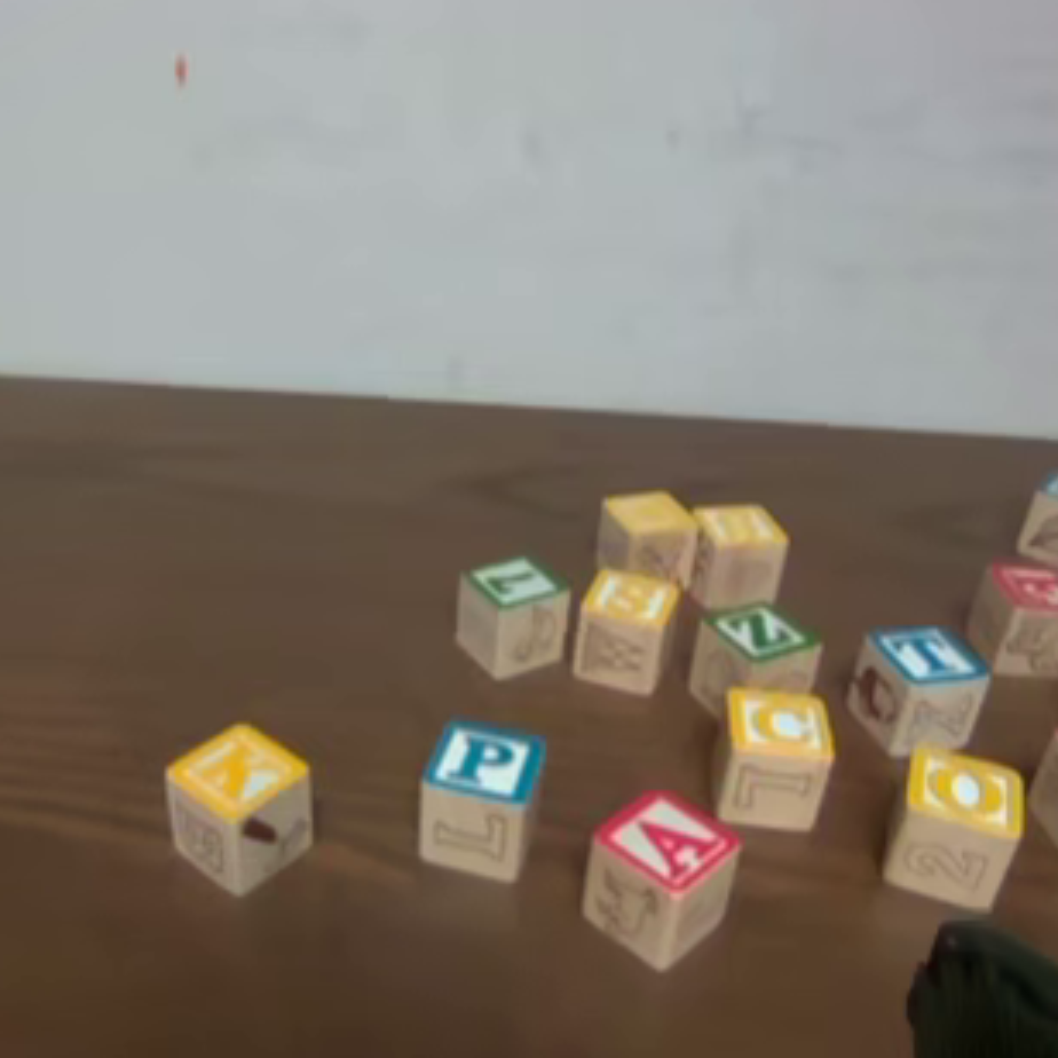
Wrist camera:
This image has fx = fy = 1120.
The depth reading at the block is 287mm.
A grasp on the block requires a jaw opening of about 41mm.
